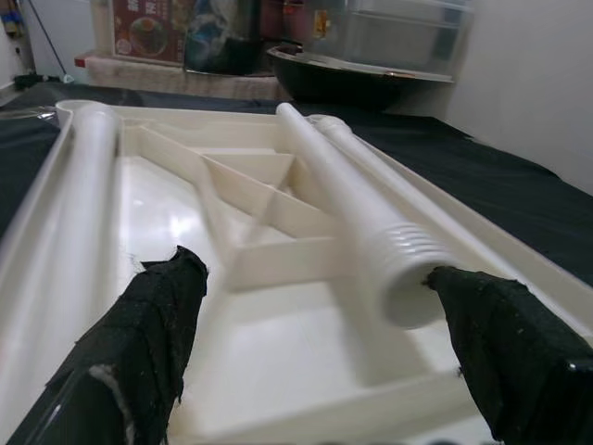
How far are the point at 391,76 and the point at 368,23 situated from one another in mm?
110

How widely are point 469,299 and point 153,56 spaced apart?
111.8 cm

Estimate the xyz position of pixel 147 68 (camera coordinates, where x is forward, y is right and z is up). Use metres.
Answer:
(0.993, -0.399, 0.410)

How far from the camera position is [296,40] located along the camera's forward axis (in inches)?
38.45

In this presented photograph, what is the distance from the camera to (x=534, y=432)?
0.07 m

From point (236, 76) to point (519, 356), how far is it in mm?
1110

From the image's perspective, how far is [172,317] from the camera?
0.252 feet

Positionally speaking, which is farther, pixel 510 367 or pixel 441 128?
pixel 441 128

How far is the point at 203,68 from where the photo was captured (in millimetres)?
1021

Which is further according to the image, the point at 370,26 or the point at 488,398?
the point at 370,26

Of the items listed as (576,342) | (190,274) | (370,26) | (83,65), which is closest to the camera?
(576,342)

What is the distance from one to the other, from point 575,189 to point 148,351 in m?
0.68

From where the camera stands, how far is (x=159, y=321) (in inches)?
2.84

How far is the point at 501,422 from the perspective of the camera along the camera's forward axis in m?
0.07

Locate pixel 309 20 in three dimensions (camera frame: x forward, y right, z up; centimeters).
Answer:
(88.8, 2.7, 47.9)

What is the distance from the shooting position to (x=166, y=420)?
0.07 metres

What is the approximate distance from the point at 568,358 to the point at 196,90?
110.1cm

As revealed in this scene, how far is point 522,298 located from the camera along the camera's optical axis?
2.96 inches

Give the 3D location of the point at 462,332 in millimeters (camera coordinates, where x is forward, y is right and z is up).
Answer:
(89, 39, -26)

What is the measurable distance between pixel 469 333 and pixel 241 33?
1.11 m

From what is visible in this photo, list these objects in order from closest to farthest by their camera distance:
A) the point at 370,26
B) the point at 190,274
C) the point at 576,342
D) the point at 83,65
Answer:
the point at 576,342 < the point at 190,274 < the point at 370,26 < the point at 83,65

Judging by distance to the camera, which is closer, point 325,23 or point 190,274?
point 190,274

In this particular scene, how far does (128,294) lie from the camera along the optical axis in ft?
0.24
